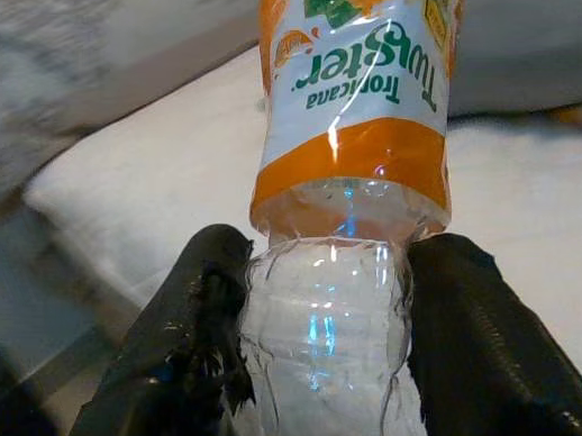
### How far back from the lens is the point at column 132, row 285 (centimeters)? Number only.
55.4

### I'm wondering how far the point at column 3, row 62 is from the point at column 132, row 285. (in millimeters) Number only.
573

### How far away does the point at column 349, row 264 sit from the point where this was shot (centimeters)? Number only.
8.4

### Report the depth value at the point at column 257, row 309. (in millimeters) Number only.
83

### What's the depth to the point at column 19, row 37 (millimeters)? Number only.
835

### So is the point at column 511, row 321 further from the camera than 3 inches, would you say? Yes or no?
no

